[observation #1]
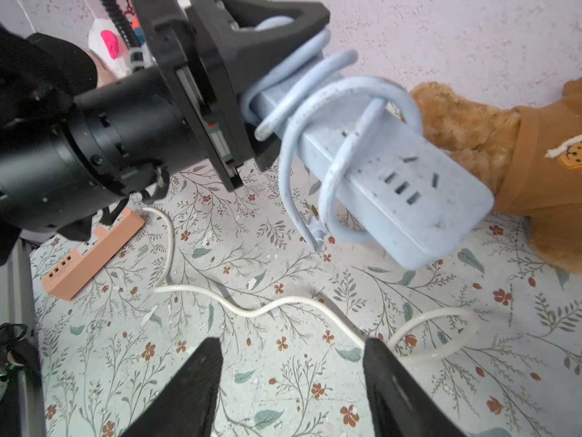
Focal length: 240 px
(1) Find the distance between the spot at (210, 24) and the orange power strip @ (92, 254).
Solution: ~43 cm
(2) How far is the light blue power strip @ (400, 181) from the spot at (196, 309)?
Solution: ~32 cm
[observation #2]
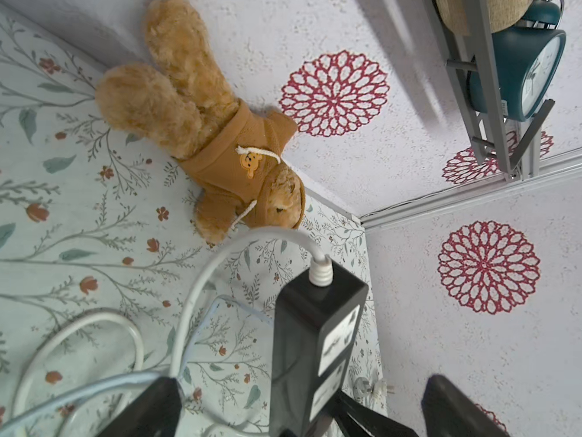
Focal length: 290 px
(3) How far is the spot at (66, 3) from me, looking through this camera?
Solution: ~32 cm
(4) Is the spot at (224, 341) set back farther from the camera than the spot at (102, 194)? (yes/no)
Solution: Yes
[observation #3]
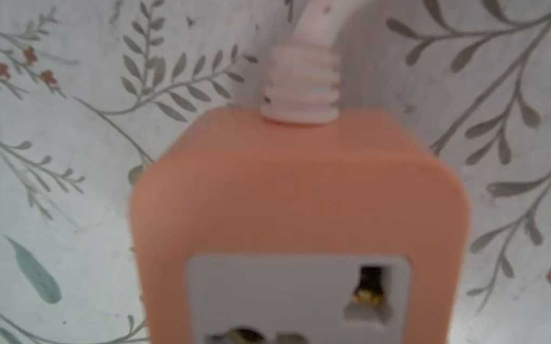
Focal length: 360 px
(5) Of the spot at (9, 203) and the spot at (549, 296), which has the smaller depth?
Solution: The spot at (549, 296)
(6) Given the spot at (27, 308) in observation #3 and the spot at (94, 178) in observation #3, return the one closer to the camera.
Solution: The spot at (94, 178) in observation #3
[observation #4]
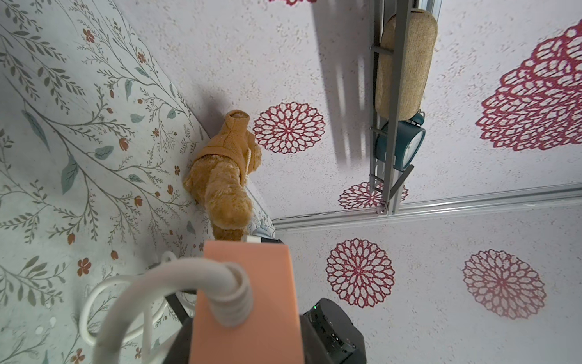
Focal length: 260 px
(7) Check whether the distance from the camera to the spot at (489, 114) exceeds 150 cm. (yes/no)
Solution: No
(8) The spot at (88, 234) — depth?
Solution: ~25 cm
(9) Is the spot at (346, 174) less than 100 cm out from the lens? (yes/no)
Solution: Yes
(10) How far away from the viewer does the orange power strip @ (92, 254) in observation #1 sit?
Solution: ~40 cm
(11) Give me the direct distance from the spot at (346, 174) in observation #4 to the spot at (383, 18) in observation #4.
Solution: ~49 cm
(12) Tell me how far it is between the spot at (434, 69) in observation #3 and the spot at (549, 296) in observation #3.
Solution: ~7 cm
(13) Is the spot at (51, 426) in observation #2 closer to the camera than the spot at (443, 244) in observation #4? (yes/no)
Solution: Yes
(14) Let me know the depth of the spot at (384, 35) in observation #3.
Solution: ~8 cm
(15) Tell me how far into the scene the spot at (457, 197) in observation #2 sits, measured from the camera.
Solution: ~73 cm
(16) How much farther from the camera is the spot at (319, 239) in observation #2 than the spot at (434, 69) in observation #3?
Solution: 52 cm
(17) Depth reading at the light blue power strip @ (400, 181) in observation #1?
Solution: ~11 cm
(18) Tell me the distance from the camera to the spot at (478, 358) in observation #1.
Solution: ~24 cm
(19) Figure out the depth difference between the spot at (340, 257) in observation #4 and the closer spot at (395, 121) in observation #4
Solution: ~52 cm
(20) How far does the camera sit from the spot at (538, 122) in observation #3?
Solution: ~8 cm
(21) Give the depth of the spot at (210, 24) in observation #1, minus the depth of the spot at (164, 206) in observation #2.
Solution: -24 cm
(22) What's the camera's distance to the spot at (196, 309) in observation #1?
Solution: ~34 cm
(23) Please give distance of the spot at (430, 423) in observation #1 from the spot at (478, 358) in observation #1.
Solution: ~26 cm
